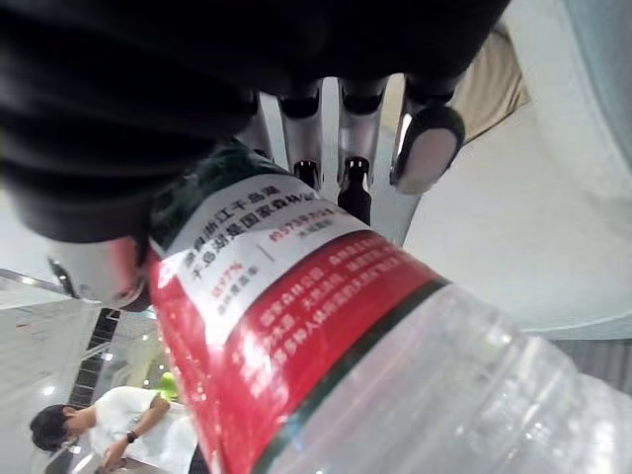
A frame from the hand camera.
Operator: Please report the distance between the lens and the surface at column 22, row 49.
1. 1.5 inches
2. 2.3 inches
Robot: 1.
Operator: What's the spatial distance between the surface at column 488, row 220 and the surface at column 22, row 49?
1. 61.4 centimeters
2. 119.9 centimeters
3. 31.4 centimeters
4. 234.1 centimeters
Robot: 1.
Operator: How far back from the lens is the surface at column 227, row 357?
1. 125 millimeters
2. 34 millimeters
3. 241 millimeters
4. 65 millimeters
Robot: 4.
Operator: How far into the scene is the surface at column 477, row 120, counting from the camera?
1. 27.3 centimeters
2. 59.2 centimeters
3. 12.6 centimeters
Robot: 2.
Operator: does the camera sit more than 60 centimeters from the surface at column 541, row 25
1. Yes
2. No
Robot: 2.
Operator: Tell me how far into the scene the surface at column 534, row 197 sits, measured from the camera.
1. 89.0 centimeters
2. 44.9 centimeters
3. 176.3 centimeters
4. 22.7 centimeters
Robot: 2.
